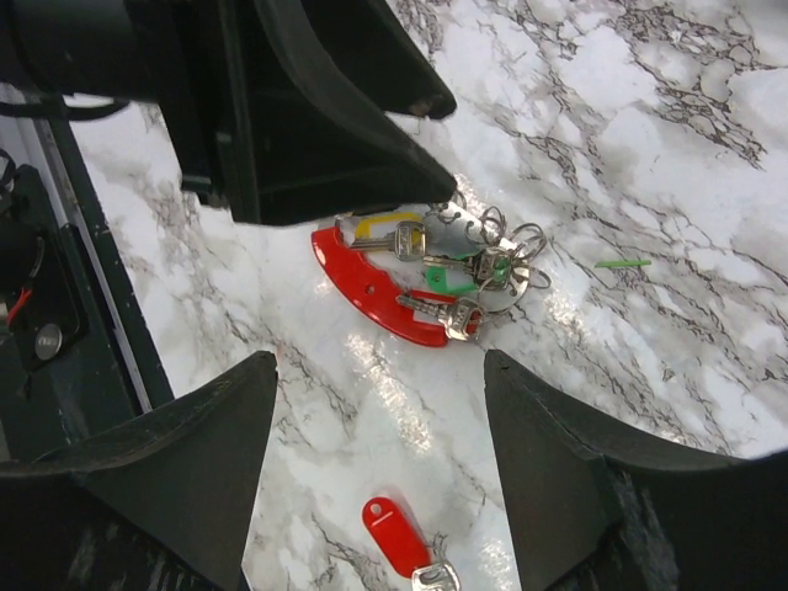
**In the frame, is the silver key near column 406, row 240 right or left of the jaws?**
right

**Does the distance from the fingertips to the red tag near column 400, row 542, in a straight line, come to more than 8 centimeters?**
yes

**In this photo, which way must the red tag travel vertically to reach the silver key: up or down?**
up

